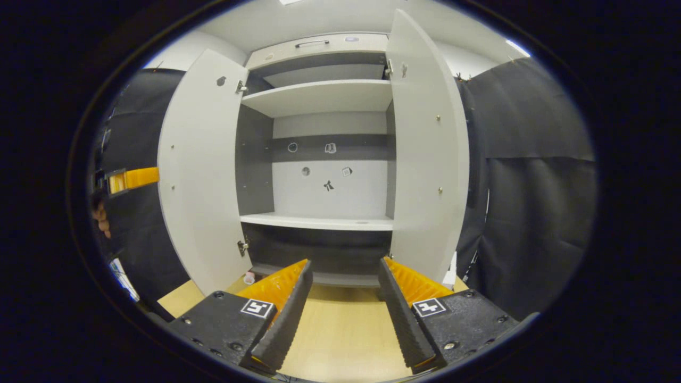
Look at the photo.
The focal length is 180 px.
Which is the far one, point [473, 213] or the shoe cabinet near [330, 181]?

point [473, 213]

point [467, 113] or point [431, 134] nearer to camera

point [431, 134]

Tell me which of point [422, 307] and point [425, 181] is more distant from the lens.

point [425, 181]

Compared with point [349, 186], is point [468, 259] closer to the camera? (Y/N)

N

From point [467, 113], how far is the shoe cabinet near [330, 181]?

105.8 centimeters

